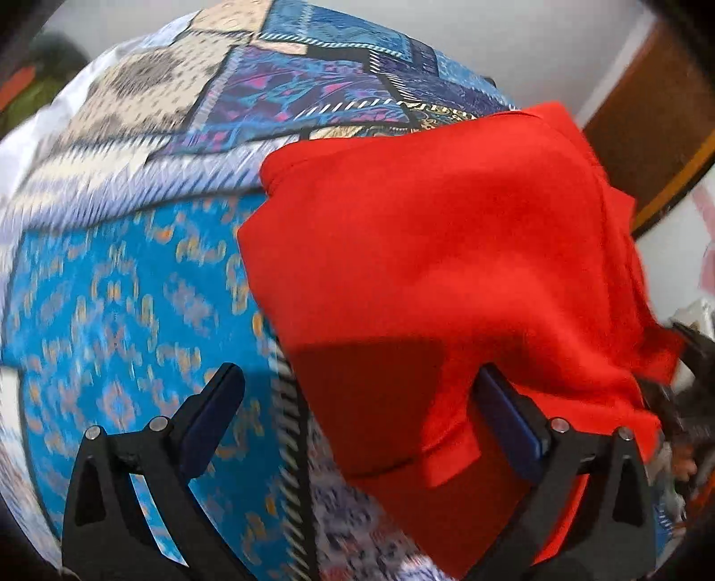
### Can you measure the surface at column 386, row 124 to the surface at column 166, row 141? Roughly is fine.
19 cm

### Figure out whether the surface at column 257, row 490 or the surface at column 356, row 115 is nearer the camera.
The surface at column 257, row 490

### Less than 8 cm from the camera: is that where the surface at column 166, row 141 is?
No

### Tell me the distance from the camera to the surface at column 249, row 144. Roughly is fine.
16 cm

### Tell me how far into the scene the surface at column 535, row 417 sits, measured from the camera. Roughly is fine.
7 cm

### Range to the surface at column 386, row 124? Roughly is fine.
16 cm

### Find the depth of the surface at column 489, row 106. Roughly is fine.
30 cm

